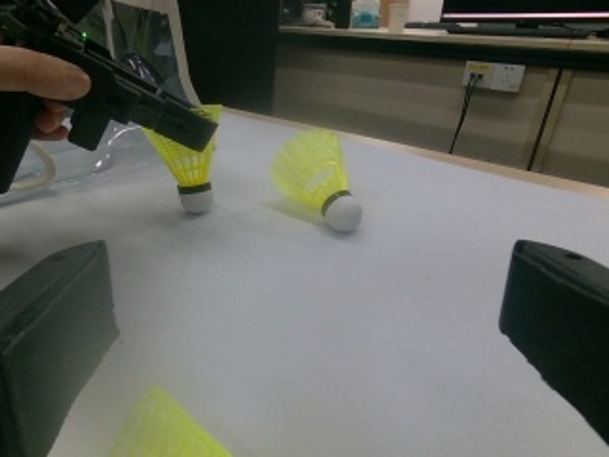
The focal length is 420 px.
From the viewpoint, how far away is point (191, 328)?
0.208m

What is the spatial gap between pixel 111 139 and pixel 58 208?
0.184 m

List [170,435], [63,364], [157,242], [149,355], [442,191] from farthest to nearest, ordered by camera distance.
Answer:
[442,191] → [157,242] → [149,355] → [170,435] → [63,364]

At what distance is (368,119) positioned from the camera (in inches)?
66.95

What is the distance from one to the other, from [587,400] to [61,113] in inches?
10.88

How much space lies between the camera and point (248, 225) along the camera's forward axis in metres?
0.310

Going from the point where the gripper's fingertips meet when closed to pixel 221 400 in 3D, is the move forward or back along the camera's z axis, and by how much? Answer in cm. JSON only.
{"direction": "forward", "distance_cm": 5.8}

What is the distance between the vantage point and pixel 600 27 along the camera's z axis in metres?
1.373

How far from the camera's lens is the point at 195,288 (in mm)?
238

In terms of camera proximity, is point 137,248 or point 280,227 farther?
point 280,227

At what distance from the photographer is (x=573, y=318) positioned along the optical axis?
7.9cm

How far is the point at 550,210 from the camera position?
360 mm

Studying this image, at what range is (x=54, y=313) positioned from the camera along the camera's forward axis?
62mm

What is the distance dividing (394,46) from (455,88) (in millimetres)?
269

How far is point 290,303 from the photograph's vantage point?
0.231 metres

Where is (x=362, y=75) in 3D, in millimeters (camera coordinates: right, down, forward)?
(223, -600, 1641)

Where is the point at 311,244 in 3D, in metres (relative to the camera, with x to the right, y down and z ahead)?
(0.004, 0.011, 0.290)

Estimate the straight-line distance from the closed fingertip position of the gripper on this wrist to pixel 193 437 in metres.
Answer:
0.095

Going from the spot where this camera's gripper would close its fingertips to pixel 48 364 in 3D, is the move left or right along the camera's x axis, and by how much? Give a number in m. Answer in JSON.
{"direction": "left", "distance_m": 0.039}

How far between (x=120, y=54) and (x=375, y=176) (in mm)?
271

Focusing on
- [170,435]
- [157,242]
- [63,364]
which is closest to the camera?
[63,364]

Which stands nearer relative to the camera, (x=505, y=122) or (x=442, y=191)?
(x=442, y=191)

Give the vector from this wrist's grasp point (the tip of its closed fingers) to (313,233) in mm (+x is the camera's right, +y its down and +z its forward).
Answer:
(6, -3, 192)

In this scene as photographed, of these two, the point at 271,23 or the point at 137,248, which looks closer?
the point at 137,248

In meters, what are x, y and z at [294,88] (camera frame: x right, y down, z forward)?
(-0.050, -0.623, 1.844)

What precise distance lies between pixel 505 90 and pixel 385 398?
1442mm

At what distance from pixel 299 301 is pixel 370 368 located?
57 mm
